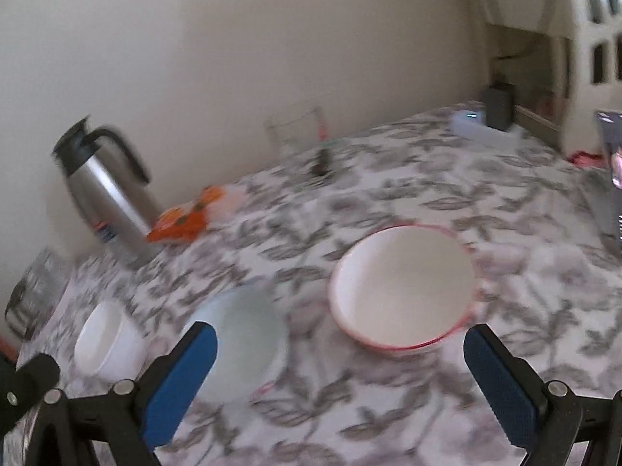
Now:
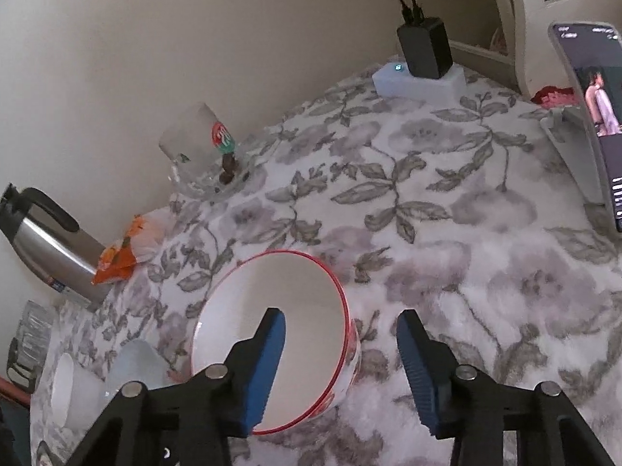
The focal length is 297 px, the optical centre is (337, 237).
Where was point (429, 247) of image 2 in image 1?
[502, 245]
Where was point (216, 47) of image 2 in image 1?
[320, 57]
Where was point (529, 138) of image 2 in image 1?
[565, 185]
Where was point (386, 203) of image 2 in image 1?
[466, 213]
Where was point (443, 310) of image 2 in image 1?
[514, 286]
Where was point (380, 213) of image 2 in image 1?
[463, 219]
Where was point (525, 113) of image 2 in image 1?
[563, 168]
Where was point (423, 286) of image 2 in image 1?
[498, 270]
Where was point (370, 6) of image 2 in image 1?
[449, 57]
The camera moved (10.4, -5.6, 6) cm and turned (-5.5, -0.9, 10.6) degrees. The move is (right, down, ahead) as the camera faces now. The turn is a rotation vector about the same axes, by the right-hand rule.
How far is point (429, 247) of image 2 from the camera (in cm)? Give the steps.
Same point in image 1: (502, 245)
Lens distortion: too large to triangulate
Depth ≈ 21.1 cm
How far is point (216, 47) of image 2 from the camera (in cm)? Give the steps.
Same point in image 1: (320, 57)
Lens distortion: too large to triangulate
Depth ≈ 37.1 cm
